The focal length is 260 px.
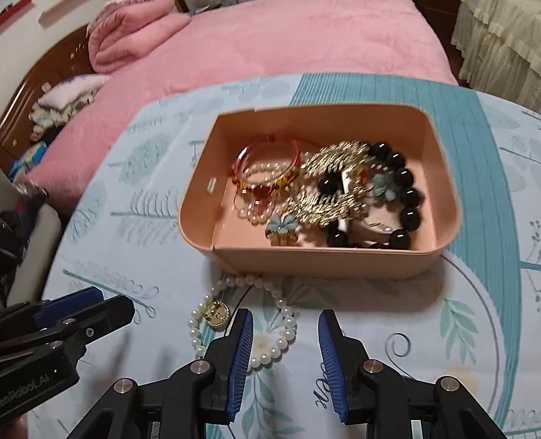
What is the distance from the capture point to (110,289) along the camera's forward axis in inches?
8.55

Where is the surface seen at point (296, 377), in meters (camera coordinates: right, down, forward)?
(0.016, 0.098, 0.139)

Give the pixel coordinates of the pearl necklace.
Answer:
[282,345]

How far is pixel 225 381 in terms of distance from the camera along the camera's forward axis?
6.8cm

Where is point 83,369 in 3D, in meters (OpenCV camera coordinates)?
(-0.197, 0.144, 0.181)

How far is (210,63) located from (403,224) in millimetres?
846

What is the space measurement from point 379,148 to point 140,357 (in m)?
0.249

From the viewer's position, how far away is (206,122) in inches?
12.05

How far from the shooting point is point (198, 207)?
7.48 inches

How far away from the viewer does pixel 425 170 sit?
18.2cm

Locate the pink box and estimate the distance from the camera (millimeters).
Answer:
(400,263), 130 millimeters

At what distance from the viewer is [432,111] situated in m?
0.225

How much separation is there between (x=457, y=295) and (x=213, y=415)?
16.3cm

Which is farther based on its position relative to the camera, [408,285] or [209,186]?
[209,186]

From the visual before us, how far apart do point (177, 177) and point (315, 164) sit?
0.493ft

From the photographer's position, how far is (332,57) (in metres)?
0.563

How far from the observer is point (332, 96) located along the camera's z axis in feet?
0.887

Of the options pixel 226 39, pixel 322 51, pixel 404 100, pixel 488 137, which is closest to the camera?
pixel 488 137

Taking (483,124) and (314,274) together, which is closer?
(314,274)
